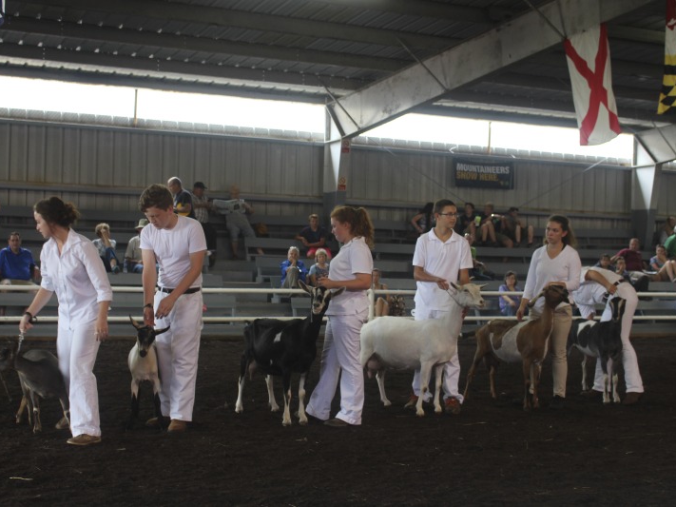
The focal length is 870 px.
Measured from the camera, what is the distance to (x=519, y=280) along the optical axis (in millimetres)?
21428

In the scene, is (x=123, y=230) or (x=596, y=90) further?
(x=123, y=230)

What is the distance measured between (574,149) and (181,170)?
1212cm

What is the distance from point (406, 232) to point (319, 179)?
276cm

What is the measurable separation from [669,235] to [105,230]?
16330 millimetres

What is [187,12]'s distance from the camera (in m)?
15.6

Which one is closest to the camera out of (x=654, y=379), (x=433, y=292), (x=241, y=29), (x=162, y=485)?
(x=162, y=485)

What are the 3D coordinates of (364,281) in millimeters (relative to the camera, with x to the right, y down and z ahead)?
(213, 221, 6951)

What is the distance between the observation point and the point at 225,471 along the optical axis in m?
5.45

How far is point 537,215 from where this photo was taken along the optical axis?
25408 mm

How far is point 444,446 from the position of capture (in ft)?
21.0

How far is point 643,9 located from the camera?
12.9 m

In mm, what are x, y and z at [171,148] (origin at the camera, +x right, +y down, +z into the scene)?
(-4007, -2519, 20874)

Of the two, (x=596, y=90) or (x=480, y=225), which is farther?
(x=480, y=225)

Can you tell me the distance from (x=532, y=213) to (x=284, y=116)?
313 inches

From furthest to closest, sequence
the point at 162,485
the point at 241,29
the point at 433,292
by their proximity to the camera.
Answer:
the point at 241,29, the point at 433,292, the point at 162,485

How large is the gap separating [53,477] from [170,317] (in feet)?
5.76

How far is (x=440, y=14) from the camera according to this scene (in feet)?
51.5

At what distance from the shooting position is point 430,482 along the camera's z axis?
5.30 m

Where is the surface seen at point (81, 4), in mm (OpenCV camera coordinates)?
(-4380, -4250, 14777)

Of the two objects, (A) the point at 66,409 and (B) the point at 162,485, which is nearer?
(B) the point at 162,485

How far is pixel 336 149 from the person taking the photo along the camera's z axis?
2183cm

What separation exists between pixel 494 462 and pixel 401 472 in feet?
2.42
